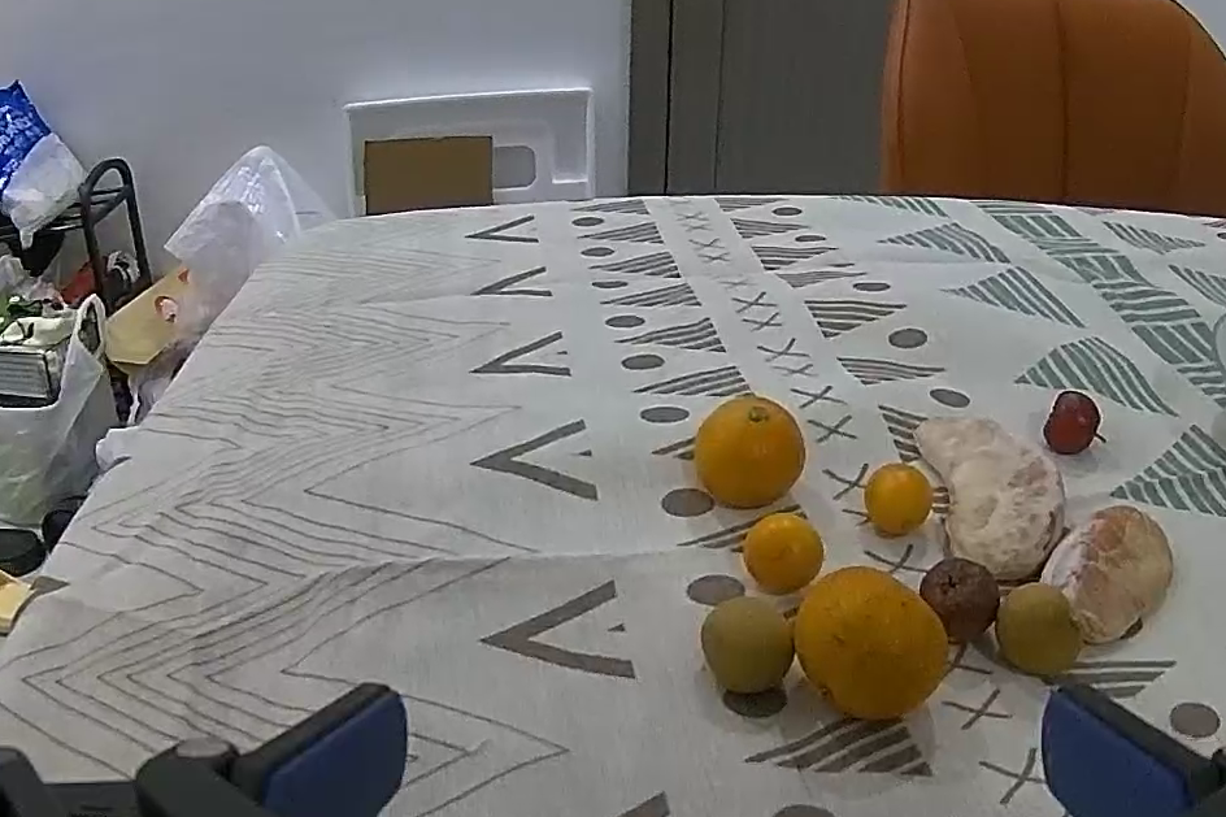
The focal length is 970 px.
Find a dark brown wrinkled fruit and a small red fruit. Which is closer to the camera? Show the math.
Dark brown wrinkled fruit: at (959, 598), depth ≈ 27.8 cm
Small red fruit: at (1073, 422), depth ≈ 37.0 cm
Depths: 27.8 < 37.0
Answer: dark brown wrinkled fruit
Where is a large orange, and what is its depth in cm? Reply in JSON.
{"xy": [868, 643], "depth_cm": 24.6}
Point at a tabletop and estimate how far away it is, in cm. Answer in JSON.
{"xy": [430, 429], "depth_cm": 36.3}
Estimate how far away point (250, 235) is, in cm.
146.5
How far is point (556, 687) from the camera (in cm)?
26.3
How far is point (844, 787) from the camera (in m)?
0.24
